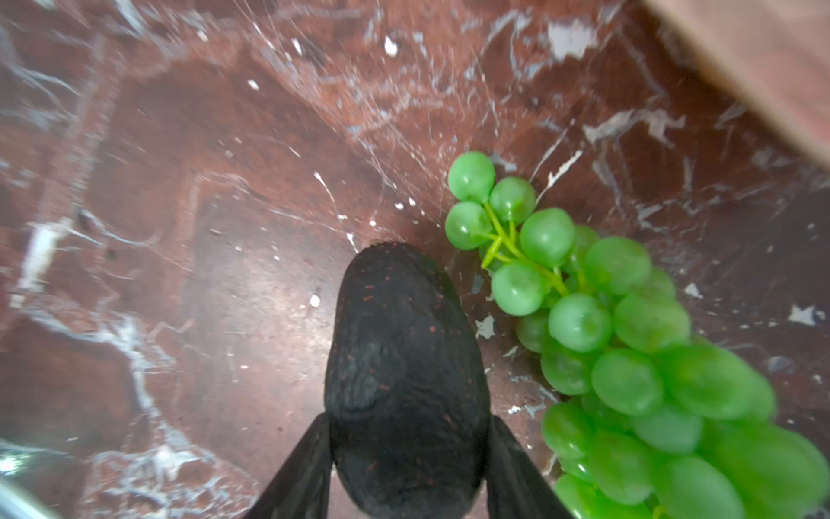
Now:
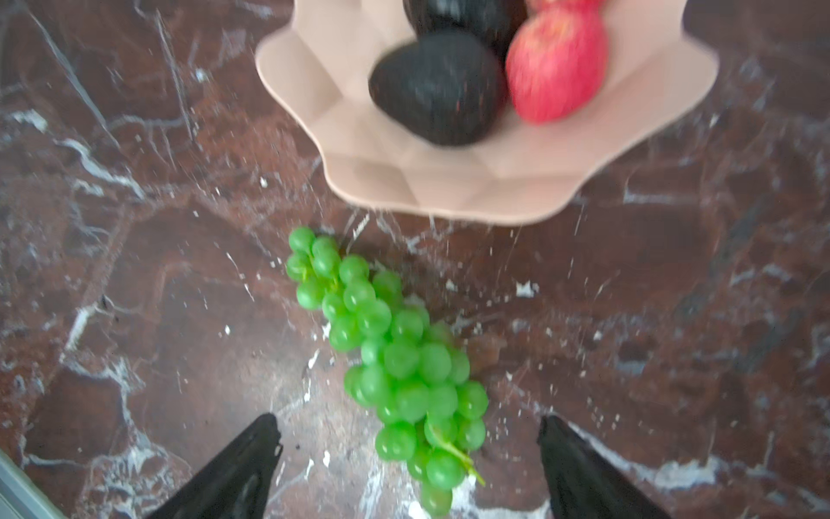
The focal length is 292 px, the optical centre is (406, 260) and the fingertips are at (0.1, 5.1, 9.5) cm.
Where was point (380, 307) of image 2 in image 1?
[729, 369]
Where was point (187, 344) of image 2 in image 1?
[246, 312]
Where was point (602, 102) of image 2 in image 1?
out of view
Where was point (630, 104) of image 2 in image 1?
out of view
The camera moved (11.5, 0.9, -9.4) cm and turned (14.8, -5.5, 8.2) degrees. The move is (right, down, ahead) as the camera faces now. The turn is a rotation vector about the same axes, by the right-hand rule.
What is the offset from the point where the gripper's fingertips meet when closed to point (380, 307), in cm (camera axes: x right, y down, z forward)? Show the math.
In image 1: (729, 369)
Lens distortion: small
With the camera's turn undone = (729, 369) rotated by (-14.8, 5.5, -8.2) degrees = (874, 423)
Disparity in x = 874 − 380 = 494 px
Pixels from centre = 874 − 406 = 468 px
Depth = (focal length × move right − pixels from centre × move ahead) / disparity = (292 × 11.5 − 468 × (-9.4)) / 494 = (3358 − (-4399.2)) / 494 = 7757.2 / 494 = 15.7 cm
Right of the camera = (x − centre x) × depth / focal length = (380 − 406) × 15.7 / 292 = -1.4 cm
Down from the camera = (y − centre y) × depth / focal length = (307 − 260) × 15.7 / 292 = 2.5 cm
Offset = (right, down, depth) − fingertips = (-1.4, 2.5, 15.7) − (0.1, 5.1, 9.5) = (-1.5, -2.6, 6.2) cm
If I closed now, would that point be between the fingertips? no
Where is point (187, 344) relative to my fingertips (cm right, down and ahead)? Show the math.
In image 1: (246, 312)
Lens distortion: small
With the camera's turn undone = (246, 312) rotated by (-14.8, 5.5, -8.2) degrees = (283, 413)
Disparity in x = 283 − 187 = 96 px
Pixels from centre = 283 − 406 = -123 px
Depth = (focal length × move right − pixels from centre × move ahead) / disparity = (292 × 11.5 − (-123) × (-9.4)) / 96 = (3358 − 1156.2) / 96 = 2201.8 / 96 = 22.9 cm
Right of the camera ≈ -17.2 cm
Down from the camera ≈ 6.1 cm
Offset = (right, down, depth) − fingertips = (-17.2, 6.1, 22.9) − (0.1, 5.1, 9.5) = (-17.3, 1.0, 13.4) cm
If I closed now, would that point be between the fingertips? no
